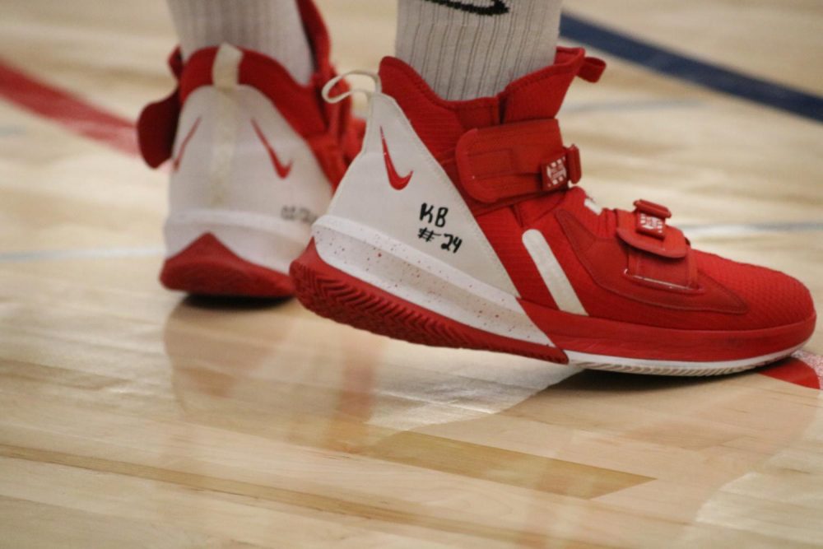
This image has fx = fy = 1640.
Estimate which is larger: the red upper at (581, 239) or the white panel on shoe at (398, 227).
It'd be the red upper.
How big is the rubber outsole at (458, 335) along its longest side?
Roughly 281 mm at its longest.
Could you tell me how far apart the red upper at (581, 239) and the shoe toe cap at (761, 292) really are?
Approximately 110 mm.
